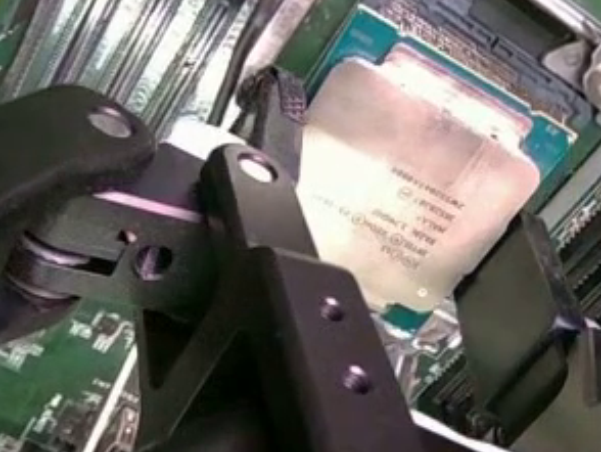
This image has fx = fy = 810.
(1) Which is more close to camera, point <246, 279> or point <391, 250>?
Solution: point <246, 279>
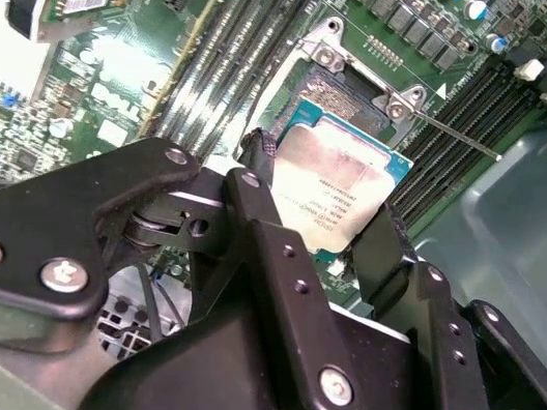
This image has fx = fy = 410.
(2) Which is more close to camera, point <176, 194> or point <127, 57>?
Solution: point <176, 194>
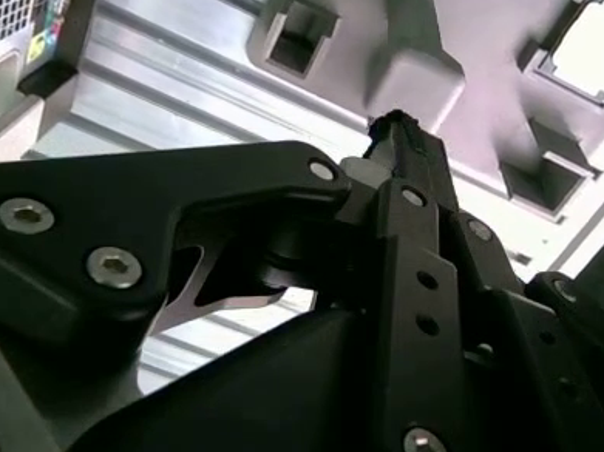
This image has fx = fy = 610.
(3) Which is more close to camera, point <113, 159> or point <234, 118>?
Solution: point <113, 159>
